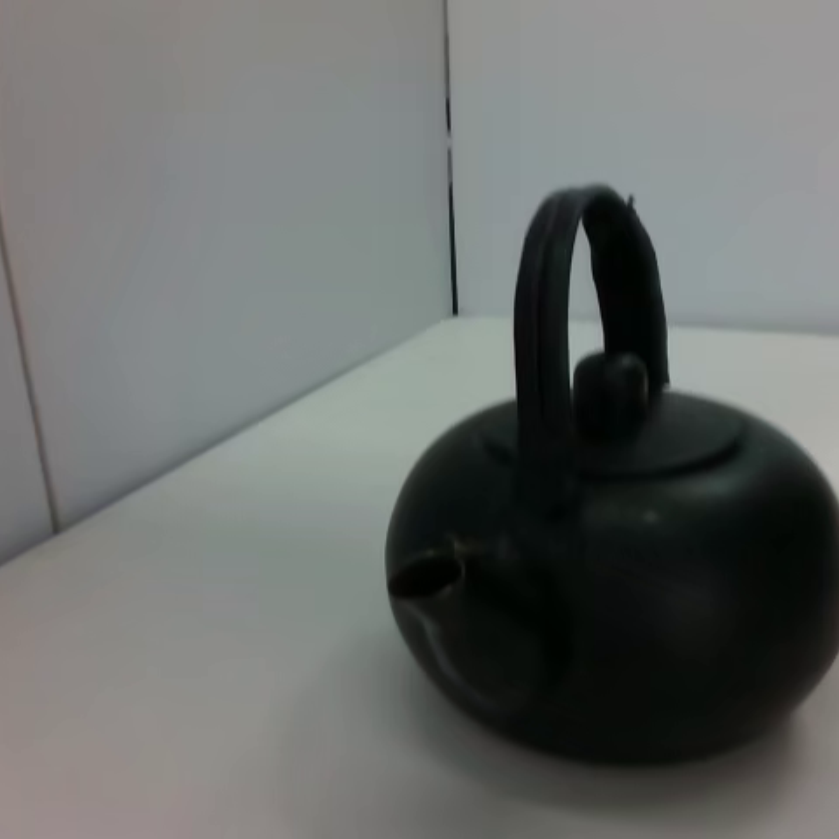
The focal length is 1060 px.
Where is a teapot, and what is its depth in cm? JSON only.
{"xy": [651, 603], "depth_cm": 26.5}
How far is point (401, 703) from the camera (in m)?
0.337
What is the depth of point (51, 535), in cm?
48.4
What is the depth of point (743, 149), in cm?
68.0
